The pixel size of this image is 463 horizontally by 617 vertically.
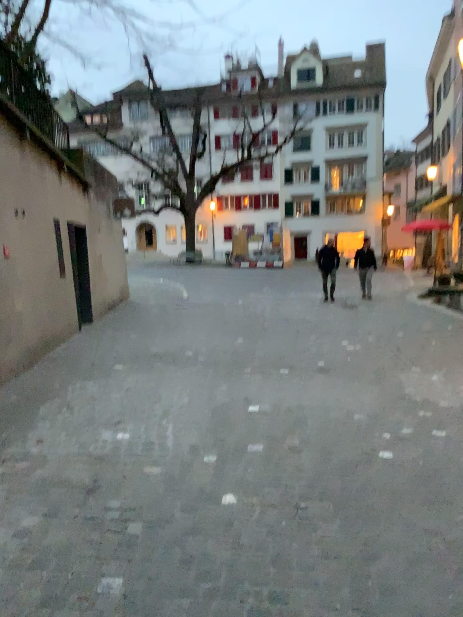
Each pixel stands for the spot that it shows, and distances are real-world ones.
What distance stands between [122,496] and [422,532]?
5.03ft

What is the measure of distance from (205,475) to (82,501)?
2.36 ft

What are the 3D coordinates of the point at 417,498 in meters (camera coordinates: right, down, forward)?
(1.00, 1.06, 2.75)

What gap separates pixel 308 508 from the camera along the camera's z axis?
8.74 feet

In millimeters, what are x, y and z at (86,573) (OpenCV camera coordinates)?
(-601, 1138, 2143)

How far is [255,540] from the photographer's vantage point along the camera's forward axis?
239 cm

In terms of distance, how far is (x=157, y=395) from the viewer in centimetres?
466

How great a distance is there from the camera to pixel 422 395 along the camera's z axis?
4539 millimetres

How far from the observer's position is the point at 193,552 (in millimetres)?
2297

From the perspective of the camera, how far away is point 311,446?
3496mm

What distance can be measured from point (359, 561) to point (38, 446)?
7.44ft

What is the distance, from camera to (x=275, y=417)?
4.09 m

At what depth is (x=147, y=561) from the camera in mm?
2225

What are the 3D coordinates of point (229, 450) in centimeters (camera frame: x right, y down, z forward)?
(-1, 100, 342)

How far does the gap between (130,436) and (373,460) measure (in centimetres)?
168

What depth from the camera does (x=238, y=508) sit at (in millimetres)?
2670
